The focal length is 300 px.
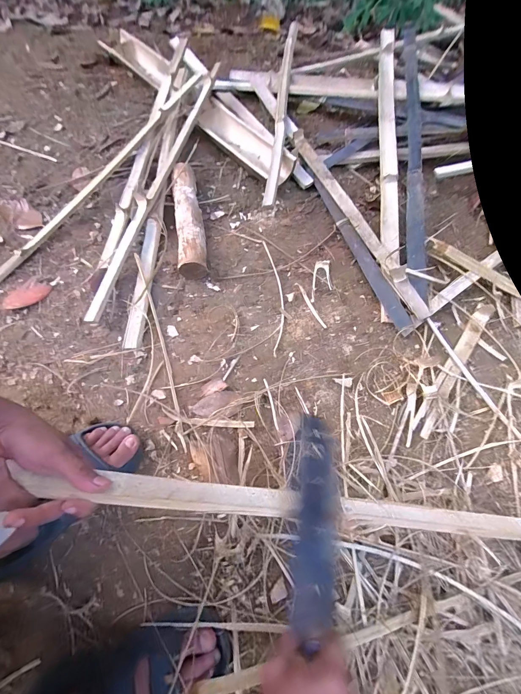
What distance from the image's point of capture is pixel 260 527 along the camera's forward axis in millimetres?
480

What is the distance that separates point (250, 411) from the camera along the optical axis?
554 millimetres

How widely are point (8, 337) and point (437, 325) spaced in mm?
888

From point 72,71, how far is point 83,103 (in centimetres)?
29.0

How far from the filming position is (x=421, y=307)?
0.600 metres

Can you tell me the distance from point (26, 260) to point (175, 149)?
1.496ft

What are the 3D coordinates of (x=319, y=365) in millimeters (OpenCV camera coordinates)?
(117, 37, 592)

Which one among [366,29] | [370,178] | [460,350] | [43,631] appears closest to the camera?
[43,631]

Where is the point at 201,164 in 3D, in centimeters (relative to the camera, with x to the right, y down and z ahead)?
(-16.4, -51.0, 82.9)

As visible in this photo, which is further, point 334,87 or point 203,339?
point 334,87

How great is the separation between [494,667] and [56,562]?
64.3 centimetres

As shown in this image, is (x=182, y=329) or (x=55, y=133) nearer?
(x=182, y=329)

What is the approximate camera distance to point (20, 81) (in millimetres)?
1067

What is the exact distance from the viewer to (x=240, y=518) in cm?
48.2

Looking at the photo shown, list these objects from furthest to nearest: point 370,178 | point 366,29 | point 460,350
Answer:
point 366,29, point 370,178, point 460,350

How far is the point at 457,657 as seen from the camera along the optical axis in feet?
1.351

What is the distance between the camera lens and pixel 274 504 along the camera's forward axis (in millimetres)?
346

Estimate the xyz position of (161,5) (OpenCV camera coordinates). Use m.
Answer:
(-0.396, -1.365, 1.186)

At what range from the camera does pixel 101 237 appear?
717mm

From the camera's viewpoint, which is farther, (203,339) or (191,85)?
(191,85)

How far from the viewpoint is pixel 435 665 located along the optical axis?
0.401 meters

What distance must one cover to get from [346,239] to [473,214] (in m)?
0.332

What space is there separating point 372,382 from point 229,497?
36.7cm
